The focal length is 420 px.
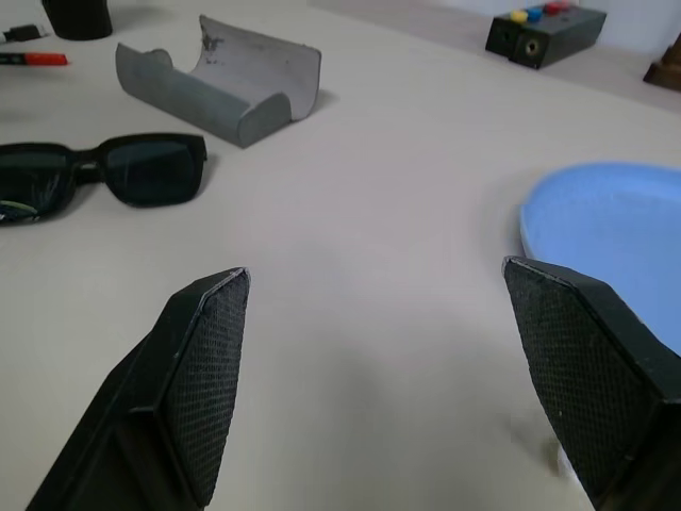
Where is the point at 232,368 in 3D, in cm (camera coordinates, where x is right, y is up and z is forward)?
(-2.1, -2.3, 8.6)

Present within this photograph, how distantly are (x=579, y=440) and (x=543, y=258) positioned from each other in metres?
0.163

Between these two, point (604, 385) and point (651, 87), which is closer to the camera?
point (604, 385)

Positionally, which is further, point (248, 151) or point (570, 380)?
point (248, 151)

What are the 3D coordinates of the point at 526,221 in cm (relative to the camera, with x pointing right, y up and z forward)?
(10.0, 1.7, 22.4)

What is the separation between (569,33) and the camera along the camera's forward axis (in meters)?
0.505

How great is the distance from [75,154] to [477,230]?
24.8 cm

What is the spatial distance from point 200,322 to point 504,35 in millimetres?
573

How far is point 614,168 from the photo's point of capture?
276mm

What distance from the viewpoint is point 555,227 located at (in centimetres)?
23.9

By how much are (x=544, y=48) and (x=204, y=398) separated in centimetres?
54.8

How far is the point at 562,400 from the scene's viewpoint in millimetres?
76

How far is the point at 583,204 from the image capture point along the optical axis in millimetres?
261

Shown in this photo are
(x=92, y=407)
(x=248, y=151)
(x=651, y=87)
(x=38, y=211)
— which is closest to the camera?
(x=92, y=407)

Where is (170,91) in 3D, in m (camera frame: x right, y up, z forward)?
(-0.131, 0.129, 0.331)

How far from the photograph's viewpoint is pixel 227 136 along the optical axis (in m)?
0.312

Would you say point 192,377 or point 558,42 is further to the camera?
point 558,42

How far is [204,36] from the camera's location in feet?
1.309

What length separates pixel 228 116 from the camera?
30.7 centimetres

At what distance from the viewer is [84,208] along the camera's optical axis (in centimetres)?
24.9

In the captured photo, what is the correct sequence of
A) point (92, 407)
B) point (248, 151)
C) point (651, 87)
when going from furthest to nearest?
point (651, 87), point (248, 151), point (92, 407)

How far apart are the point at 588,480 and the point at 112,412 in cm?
7.5

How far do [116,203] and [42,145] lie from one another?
57 millimetres
